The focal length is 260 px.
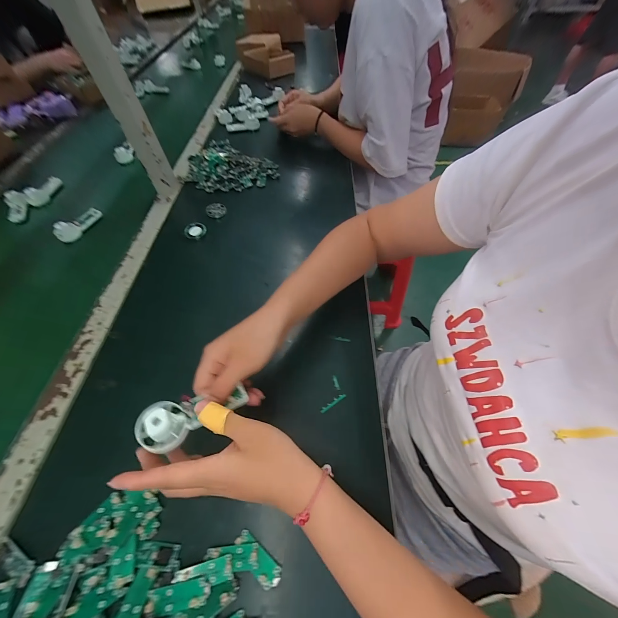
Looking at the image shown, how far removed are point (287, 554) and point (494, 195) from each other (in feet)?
1.247

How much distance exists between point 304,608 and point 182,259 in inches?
19.28

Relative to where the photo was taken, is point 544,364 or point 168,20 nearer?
point 544,364

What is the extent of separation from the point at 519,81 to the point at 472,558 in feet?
8.090

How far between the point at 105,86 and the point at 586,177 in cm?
63.4

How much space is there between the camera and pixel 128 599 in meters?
0.229

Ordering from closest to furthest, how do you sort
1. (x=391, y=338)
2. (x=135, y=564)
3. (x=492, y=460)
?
(x=492, y=460) → (x=135, y=564) → (x=391, y=338)

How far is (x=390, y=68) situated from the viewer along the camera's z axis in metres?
0.491

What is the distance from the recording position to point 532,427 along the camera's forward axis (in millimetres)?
169

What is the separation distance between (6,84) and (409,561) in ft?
4.821

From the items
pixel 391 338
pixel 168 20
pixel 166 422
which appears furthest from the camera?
pixel 168 20

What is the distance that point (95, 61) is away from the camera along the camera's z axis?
397 millimetres

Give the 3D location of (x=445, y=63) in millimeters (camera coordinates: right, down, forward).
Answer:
(266, -479, 509)

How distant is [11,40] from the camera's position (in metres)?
1.025

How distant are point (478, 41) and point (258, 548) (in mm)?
2879

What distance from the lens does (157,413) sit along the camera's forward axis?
0.725ft

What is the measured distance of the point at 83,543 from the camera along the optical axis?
0.837 feet

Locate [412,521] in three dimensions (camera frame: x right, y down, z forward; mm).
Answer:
(152, 311, 382)

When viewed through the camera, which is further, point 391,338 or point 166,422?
point 391,338

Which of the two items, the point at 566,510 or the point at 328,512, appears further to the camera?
the point at 328,512

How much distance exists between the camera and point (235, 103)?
852mm

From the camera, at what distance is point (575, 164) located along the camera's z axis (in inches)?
6.70

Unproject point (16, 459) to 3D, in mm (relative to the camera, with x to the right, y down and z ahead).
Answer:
(-340, 175, 303)
